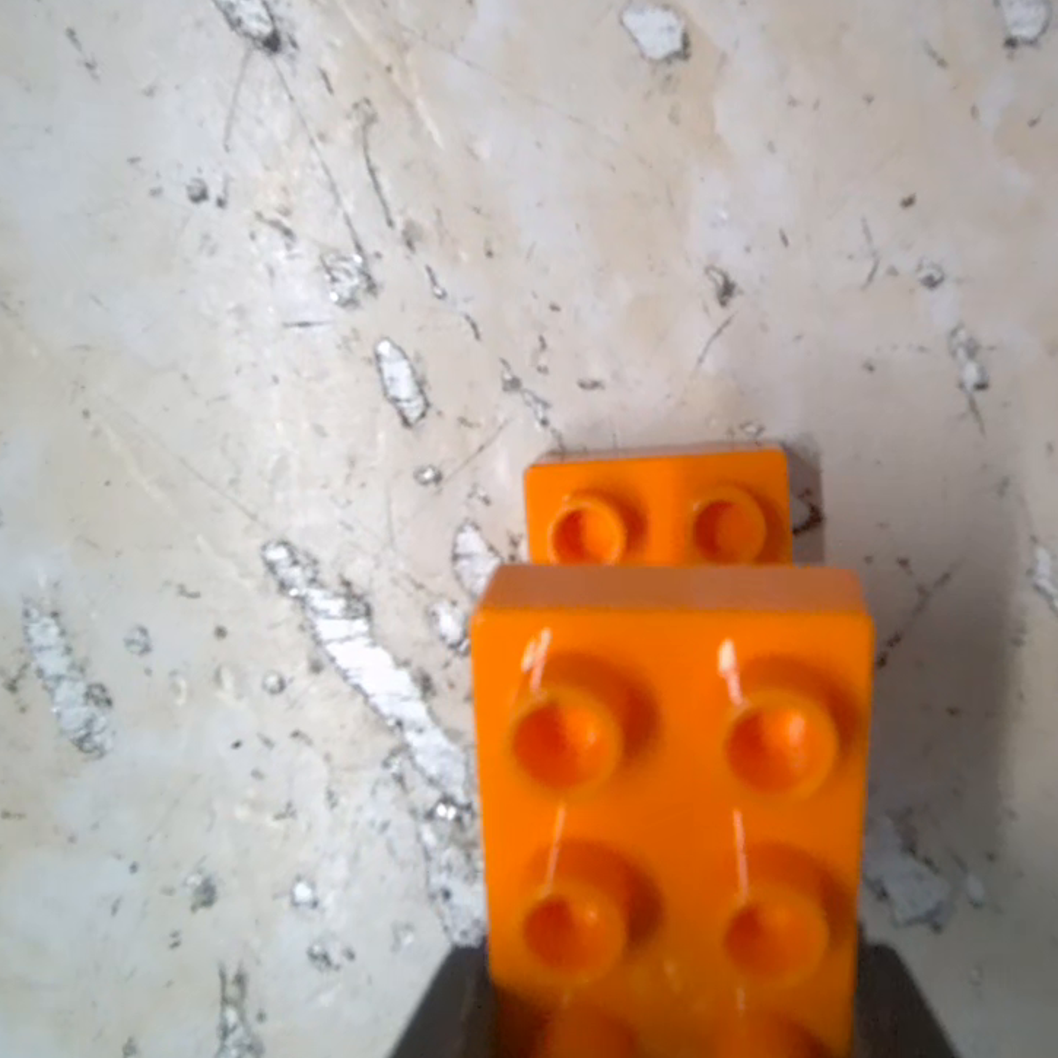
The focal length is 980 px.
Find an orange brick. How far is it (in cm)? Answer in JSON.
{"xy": [672, 692], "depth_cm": 7.3}
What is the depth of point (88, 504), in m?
0.13
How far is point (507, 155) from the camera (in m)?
0.12
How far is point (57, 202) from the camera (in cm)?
12.6
